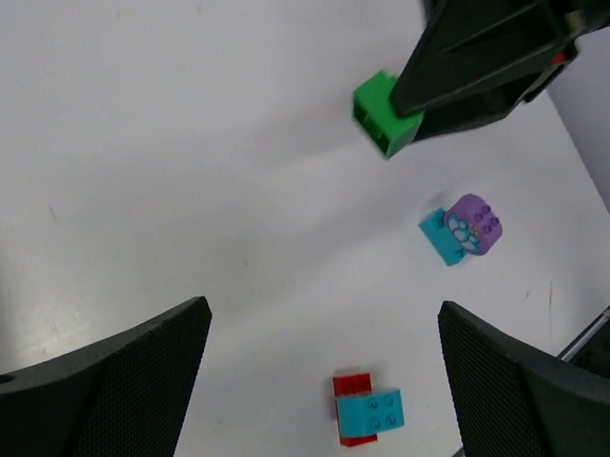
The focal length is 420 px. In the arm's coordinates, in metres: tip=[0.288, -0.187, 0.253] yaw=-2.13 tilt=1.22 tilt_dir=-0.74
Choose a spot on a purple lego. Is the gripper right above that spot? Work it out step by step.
Purple lego: at (471, 220)
Where the gripper would land: (209, 351)
Gap right in the picture: about 0.241 m
Gap up in the picture: about 0.140 m
Picture right, in the arm's axes = (cos(yaw), sin(yaw)) = (cos(-2.13), sin(-2.13)) = (-0.531, -0.848)
Picture up, in the arm's axes = (-sin(yaw), cos(yaw)) = (0.848, -0.531)
Move = gap right * picture right + gap up * picture up = 0.241 * (-0.531, -0.848) + 0.140 * (0.848, -0.531) = (-0.009, -0.279) m
Goal = tip + move = (0.288, -0.187) + (-0.009, -0.279) = (0.279, -0.466) m
Length of the move = sqrt((-0.009)^2 + (-0.279)^2) = 0.279 m
Lined up (within 0.02 m)? 0.279 >= 0.02, so no
